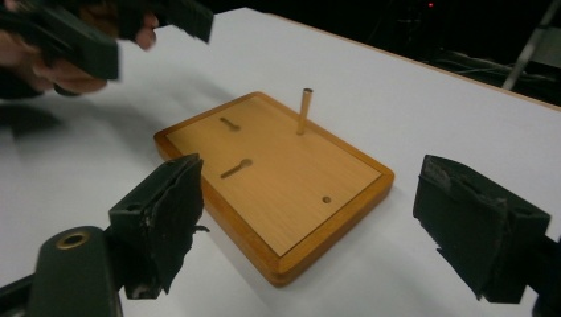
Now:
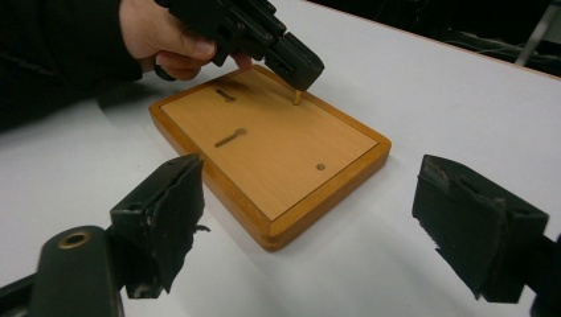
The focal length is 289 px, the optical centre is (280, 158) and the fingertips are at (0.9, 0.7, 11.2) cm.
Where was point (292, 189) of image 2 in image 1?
[300, 223]
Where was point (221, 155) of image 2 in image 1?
[227, 187]
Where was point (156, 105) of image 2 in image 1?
[161, 133]
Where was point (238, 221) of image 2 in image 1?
[247, 256]
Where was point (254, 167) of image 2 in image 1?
[261, 199]
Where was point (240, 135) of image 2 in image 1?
[245, 166]
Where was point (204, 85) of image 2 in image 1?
[207, 113]
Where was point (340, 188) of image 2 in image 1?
[347, 221]
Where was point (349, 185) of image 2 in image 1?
[355, 218]
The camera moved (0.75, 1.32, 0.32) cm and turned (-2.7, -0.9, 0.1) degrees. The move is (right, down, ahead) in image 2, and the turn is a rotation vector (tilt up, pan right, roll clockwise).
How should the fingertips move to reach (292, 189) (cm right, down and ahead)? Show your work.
Match in image 1: (300, 223)
Lens distortion: small
With the camera's turn undone = (300, 223) rotated by (2.7, 0.9, -0.1) degrees = (304, 209)
Disparity in y = 209 - 189 = 20 px
Pixels from centre = 209 - 158 = 51 px
Depth = (focal length * move down - pixels from centre * move ahead) / disparity = (289 * 1.32 - 51 * 0.32) / 20 = (381.48 - 16.32) / 20 = 365.16 / 20 = 18.3 cm
Right of the camera = (x - centre x) * depth / focal length = (292 - 280) * 18.3 / 289 = 0.8 cm
Down from the camera = (y - centre y) * depth / focal length = (189 - 158) * 18.3 / 289 = 2.0 cm
From the fingertips = (right, down, depth) - fingertips = (0.8, 2.0, 18.3) - (0.9, 0.7, 11.2) = (-0.1, 1.3, 7.1) cm
If I closed now, would that point be between the fingertips? no
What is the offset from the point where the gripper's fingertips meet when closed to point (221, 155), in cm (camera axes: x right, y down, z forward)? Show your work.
Match in image 1: (227, 187)
Lens distortion: small
With the camera's turn undone = (227, 187) rotated by (2.7, 0.9, -0.1) degrees = (232, 173)
Disparity in y = 173 - 155 = 18 px
Pixels from centre = 173 - 158 = 15 px
Depth = (focal length * move down - pixels from centre * move ahead) / disparity = (289 * 1.32 - 15 * 0.32) / 18 = (381.48 - 4.8) / 18 = 376.68 / 18 = 20.9 cm
Right of the camera = (x - centre x) * depth / focal length = (221 - 280) * 20.9 / 289 = -4.3 cm
Down from the camera = (y - centre y) * depth / focal length = (155 - 158) * 20.9 / 289 = -0.2 cm
From the fingertips = (right, down, depth) - fingertips = (-4.3, -0.2, 20.9) - (0.9, 0.7, 11.2) = (-5.2, -0.9, 9.7) cm
If I closed now, would that point be between the fingertips? no
